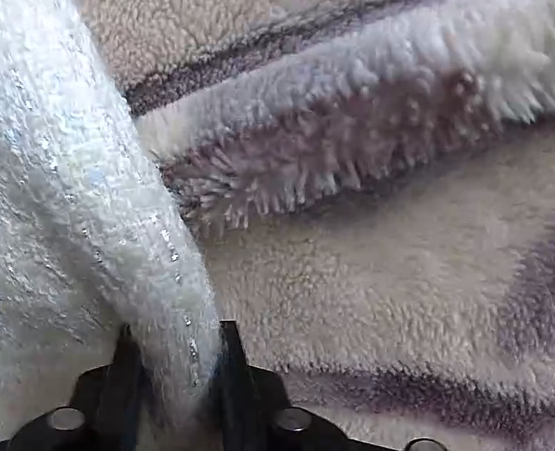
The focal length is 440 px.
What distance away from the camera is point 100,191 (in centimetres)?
8.9

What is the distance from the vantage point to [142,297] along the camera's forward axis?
0.314 ft

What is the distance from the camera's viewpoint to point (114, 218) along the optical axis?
3.59 inches

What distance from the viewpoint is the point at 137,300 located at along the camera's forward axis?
0.314 feet

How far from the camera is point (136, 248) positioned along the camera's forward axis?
94 mm

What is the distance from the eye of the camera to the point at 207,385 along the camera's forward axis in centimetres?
10.4
